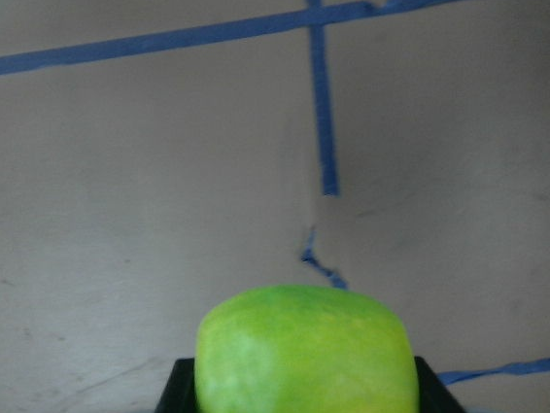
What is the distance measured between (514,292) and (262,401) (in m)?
0.229

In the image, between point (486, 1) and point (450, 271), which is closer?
point (486, 1)

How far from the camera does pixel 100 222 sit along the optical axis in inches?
10.94

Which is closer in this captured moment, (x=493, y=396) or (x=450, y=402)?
(x=450, y=402)

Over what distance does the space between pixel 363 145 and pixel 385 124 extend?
1.7 cm

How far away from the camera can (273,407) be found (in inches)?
4.98

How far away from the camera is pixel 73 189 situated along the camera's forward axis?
27.4cm

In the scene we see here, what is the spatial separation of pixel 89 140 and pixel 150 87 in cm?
4.9

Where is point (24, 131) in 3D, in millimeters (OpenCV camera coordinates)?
(-150, -45, 267)

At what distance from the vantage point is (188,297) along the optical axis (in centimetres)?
28.7

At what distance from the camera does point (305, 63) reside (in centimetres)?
26.5

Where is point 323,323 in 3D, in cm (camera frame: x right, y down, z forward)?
(1.5, 3.6, 13.9)

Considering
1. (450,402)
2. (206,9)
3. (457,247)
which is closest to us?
(450,402)

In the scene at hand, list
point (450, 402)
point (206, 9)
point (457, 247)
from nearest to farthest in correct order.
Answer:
point (450, 402), point (206, 9), point (457, 247)

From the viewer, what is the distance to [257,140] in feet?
0.891

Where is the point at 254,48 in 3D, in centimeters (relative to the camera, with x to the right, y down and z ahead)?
(-1.2, -9.2, 26.2)

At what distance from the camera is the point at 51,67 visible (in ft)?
0.858

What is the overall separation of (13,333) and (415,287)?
10.36 inches

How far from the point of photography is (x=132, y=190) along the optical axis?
0.275 meters

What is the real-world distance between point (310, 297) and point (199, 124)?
0.507ft

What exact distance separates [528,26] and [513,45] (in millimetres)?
13

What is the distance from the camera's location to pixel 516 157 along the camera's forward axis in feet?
0.910

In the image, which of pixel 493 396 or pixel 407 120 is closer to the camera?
pixel 407 120
